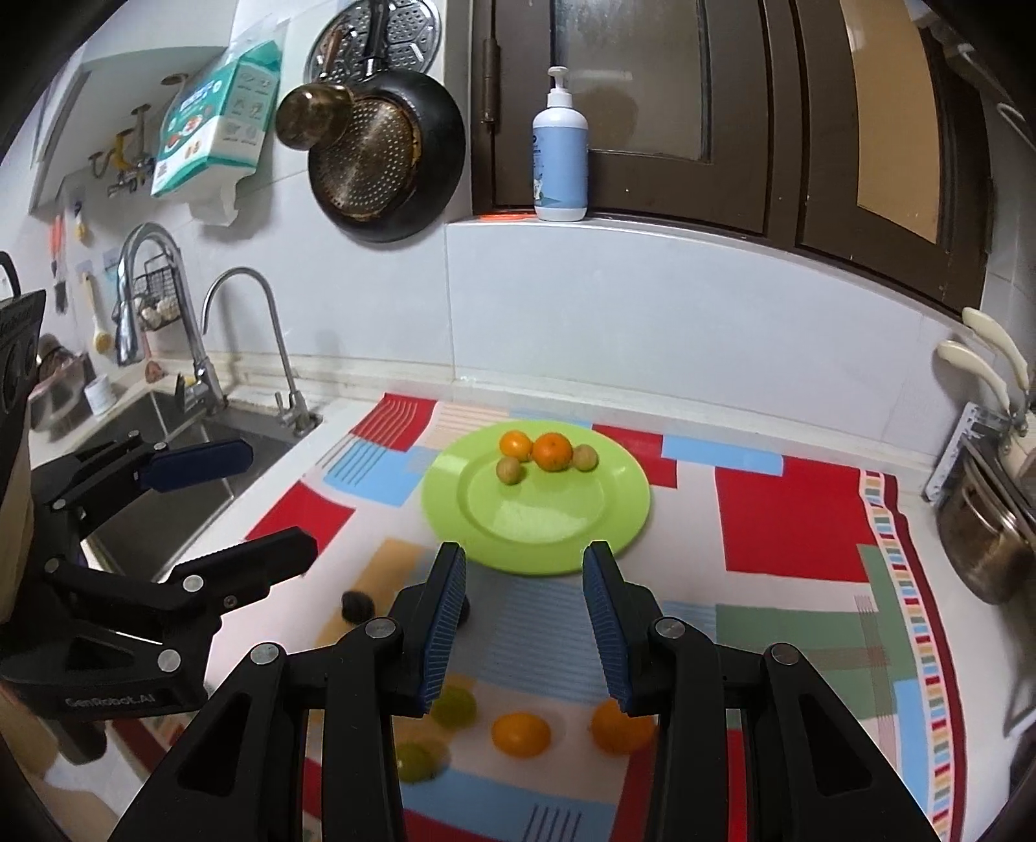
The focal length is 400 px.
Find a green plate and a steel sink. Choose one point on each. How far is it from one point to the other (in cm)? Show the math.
Green plate: pixel (583, 525), depth ≈ 35.4 cm
Steel sink: pixel (186, 515), depth ≈ 36.7 cm
Gap in the image plane ≈ 48.4 cm
Depth gap = 36.7 - 35.4 = 1.3 cm
Straight-line distance = sqrt(gap in the image plane^2 + depth gap^2) = sqrt(48.4^2 + 1.3^2) = 48.4 cm
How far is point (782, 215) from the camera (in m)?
0.333
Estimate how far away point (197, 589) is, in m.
0.076
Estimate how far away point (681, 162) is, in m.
0.344
